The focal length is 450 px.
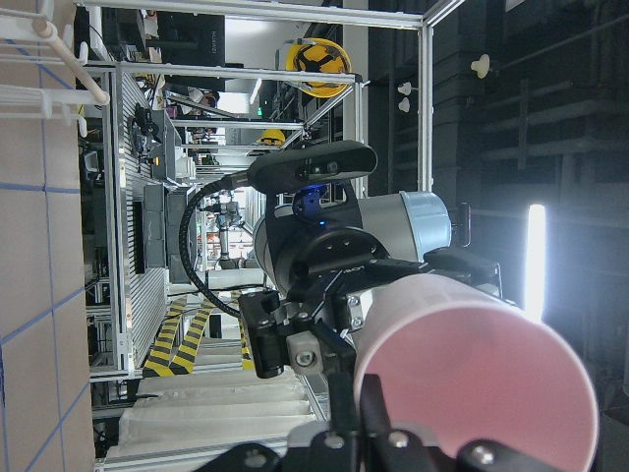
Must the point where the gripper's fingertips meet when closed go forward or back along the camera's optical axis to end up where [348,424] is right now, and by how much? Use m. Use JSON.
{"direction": "back", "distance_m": 0.038}

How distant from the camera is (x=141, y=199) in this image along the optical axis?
6.391 feet

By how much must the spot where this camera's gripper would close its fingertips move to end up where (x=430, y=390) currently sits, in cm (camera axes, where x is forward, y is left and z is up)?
(3.5, -3.6, -0.8)

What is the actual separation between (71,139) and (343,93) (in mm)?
1186

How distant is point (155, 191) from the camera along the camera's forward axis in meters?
1.874

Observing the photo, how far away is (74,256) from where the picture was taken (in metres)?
1.066

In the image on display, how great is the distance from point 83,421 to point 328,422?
1.191 m

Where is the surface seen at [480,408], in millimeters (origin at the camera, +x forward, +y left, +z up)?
(185, -66, -71)

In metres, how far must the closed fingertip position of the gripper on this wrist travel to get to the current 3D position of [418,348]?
0.050

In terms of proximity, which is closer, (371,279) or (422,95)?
(371,279)

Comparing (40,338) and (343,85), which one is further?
(343,85)

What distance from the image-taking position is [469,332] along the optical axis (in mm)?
191

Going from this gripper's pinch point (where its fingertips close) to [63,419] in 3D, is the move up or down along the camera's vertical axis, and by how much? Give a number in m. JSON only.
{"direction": "down", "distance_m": 0.334}

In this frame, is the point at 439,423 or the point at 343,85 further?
the point at 343,85

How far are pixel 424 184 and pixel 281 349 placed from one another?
46.73 inches

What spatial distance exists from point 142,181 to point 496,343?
2.034m

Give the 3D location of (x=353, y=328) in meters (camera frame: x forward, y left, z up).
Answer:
(0.223, -0.017, -0.046)

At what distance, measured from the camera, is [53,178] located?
94.5 centimetres

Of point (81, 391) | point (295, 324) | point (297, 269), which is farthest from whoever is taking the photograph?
point (81, 391)

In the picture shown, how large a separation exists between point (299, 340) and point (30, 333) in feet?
2.611

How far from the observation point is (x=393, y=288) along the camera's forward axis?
0.191 metres

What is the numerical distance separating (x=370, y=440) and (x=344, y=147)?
0.212m

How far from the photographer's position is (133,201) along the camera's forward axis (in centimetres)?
181.8

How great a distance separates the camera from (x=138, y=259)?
1845 mm

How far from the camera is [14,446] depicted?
28.64 inches

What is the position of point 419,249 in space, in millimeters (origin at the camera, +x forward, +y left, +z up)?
(422, -93, -13)

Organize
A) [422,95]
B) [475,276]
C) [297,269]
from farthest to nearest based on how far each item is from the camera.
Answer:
[422,95] > [297,269] > [475,276]
